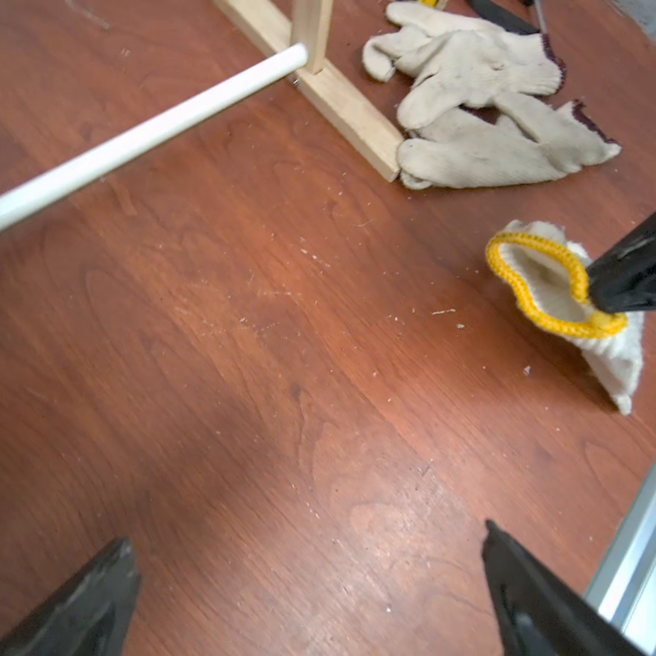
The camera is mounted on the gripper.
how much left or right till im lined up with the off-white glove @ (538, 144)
18.7 centimeters to the right.
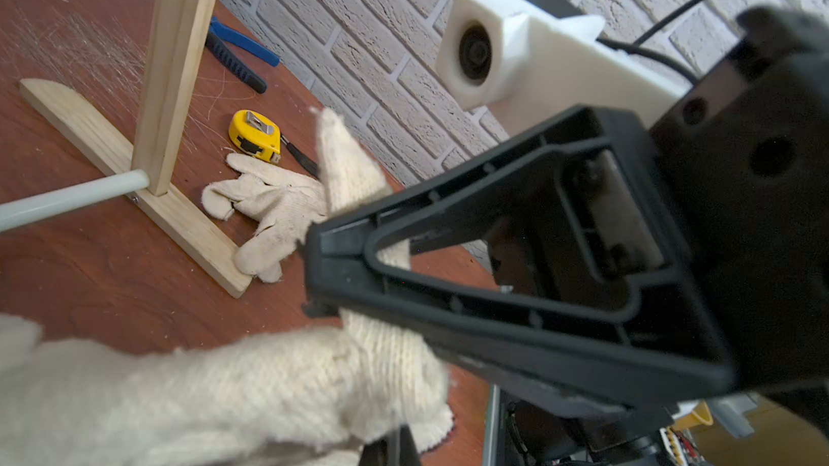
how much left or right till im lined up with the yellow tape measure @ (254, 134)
15.2 centimeters to the left.
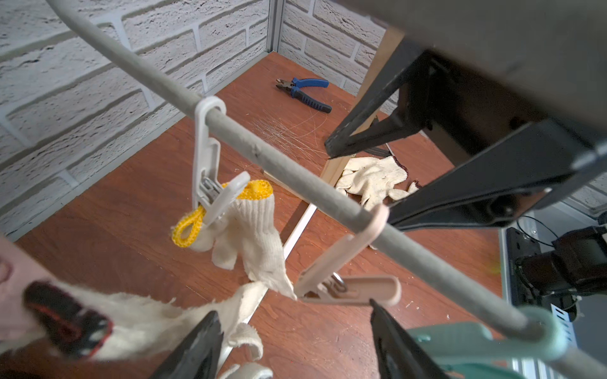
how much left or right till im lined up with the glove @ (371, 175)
14.9 centimeters to the right.
